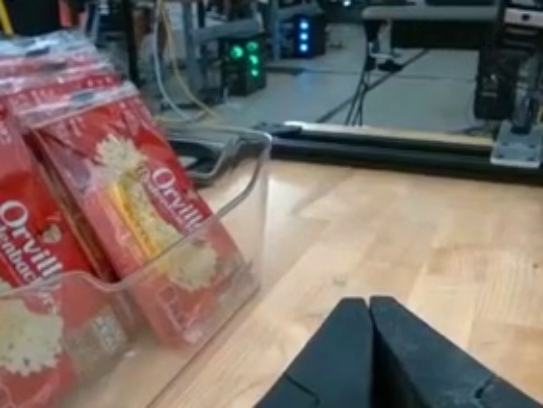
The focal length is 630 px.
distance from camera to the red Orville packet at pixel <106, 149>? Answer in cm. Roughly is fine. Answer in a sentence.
Relative to the camera, the red Orville packet at pixel <106, 149> sits at a depth of 39 centimeters.
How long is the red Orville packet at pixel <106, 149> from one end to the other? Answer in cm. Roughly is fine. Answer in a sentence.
The length of the red Orville packet at pixel <106, 149> is about 16 centimeters.
